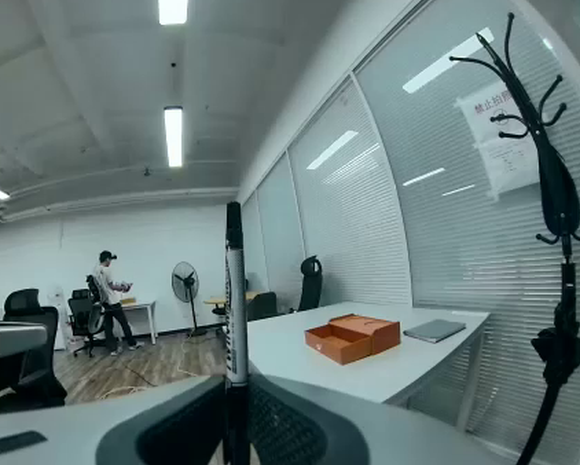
In this picture, how far from the camera is the slim black marker pen located at <234, 326>? Measure in centimeters. Roughly is fine. Say it as you would aloud. -> Ten centimetres
In this picture, how far from the camera is pixel <105, 138>? Measure in centimeters. Roughly is fine. Say it as you would aloud. -> Two hundred fifty-three centimetres
In this picture, how far from the camera is pixel <248, 102>? Measure in centimeters. Roughly is fine. Say it as you would aloud. -> Three hundred seven centimetres
In this picture, how far from the camera is pixel <79, 289>? Measure in centimeters. Roughly is fine. Say it as you would aloud. -> Two hundred thirty-nine centimetres
